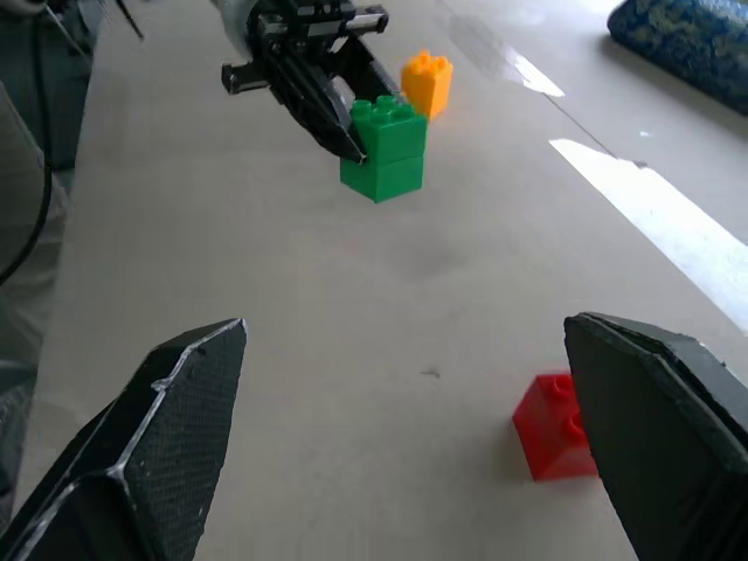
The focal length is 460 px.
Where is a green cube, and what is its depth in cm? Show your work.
Position in the image: (386, 181)
Endpoints: (341, 181), (422, 178)
Size in the image = √((422 - 341)² + (181 - 178)²) = 81 px
Physical size ≈ 4.8 cm
Depth = focal length × physical size / size in the image = 460 × 4.8 / 81 = 27.3 cm
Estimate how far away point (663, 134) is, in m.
0.370
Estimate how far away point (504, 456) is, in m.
0.191
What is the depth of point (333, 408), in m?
0.202
